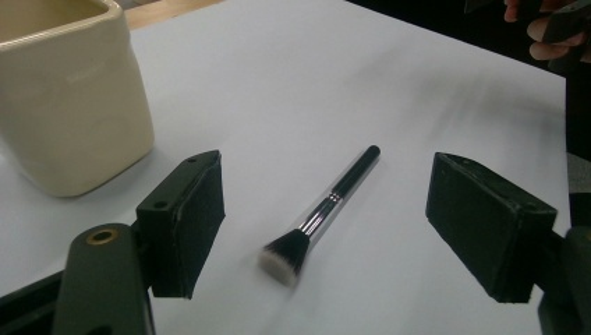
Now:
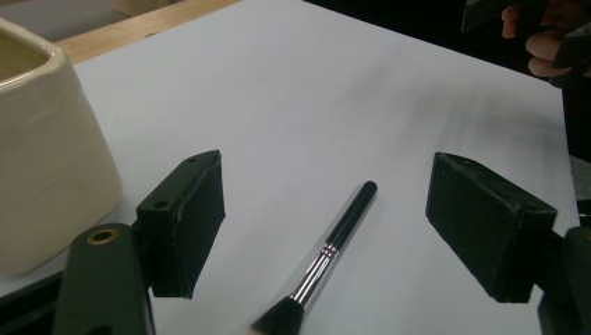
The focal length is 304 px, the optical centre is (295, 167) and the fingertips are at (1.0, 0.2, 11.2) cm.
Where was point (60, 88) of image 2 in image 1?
[117, 35]
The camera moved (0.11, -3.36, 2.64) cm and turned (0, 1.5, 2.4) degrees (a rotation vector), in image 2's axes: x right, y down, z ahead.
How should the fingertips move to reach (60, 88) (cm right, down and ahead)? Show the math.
Same point in image 1: (117, 35)
Lens distortion: small
With the camera's turn undone = (117, 35) rotated by (0, -1.5, -2.4) degrees = (101, 41)
Shift in y = 41 - 88 = -47 px
Pixels from centre = 41 - 167 = -126 px
Depth = (focal length × move down - pixels from centre × move ahead) / shift = (304 × (-3.36) - (-126) × 2.64) / (-47) = (-1021.44 - (-332.64)) / (-47) = -688.8 / (-47) = 14.7 cm
Right of the camera = (x - centre x) × depth / focal length = (60 - 295) × 14.7 / 304 = -11.4 cm
Down from the camera = (y - centre y) × depth / focal length = (88 - 167) × 14.7 / 304 = -3.8 cm
From the fingertips = (right, down, depth) - fingertips = (-11.4, -3.8, 14.7) - (1.0, 0.2, 11.2) = (-12.4, -4.0, 3.5) cm
Between the fingers? no
